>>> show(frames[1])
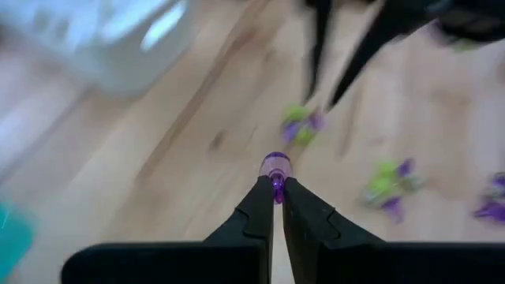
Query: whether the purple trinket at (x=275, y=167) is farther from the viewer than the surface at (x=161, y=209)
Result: nope
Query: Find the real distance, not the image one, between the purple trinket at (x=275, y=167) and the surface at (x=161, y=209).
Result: 5.6 in
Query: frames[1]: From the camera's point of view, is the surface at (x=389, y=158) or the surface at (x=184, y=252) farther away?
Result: the surface at (x=389, y=158)
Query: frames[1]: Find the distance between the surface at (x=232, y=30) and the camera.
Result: 13.1 in
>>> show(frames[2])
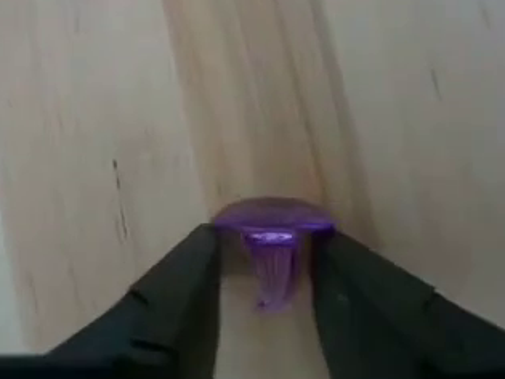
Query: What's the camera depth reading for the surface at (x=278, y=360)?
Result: 4.2 in
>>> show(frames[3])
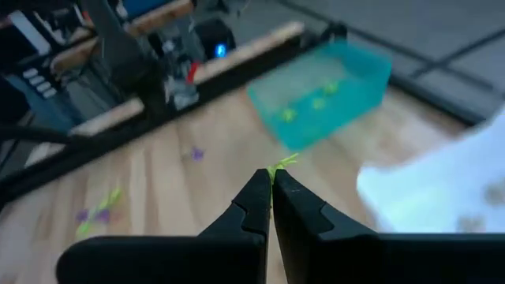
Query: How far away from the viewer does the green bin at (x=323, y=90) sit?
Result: 17.6 in
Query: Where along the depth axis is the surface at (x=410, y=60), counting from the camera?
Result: 69.4 in
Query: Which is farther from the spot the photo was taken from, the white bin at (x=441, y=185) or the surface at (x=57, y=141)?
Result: the surface at (x=57, y=141)
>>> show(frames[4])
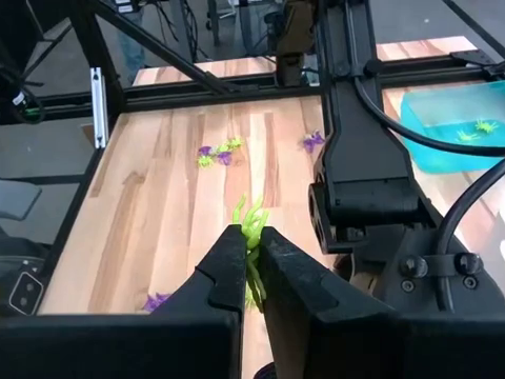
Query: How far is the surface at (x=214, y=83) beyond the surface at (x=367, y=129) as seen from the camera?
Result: 16.5 in
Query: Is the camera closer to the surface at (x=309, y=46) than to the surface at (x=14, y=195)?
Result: yep
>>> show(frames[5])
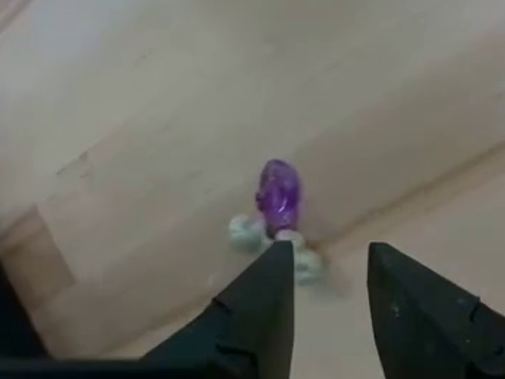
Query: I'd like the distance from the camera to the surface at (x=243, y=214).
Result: 6.9 in
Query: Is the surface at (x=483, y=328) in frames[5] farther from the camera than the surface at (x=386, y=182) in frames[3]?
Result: nope
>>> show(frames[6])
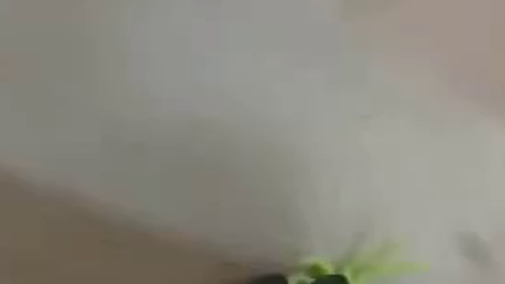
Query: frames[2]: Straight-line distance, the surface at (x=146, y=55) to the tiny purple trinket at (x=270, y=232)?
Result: 1.7 in
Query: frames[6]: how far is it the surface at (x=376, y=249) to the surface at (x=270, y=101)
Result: 1.5 in
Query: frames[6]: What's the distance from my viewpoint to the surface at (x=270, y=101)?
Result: 4.1 in
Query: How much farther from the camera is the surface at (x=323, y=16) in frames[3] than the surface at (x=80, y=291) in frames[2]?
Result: 104.0 in
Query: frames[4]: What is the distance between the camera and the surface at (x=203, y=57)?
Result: 98.2 in
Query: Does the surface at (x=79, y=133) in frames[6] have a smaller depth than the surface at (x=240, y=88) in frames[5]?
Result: yep
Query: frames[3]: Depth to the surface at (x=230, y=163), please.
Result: 15.5 in
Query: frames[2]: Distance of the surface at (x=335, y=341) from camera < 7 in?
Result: yep
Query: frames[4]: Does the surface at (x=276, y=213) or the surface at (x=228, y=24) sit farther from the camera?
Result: the surface at (x=228, y=24)
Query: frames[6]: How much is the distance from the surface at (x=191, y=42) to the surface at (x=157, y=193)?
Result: 1.0 in
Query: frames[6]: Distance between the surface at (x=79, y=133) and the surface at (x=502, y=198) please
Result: 3.4 in
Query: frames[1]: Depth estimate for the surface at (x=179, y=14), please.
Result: 9.8 in
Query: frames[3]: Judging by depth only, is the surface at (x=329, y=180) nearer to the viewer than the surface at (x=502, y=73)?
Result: yep
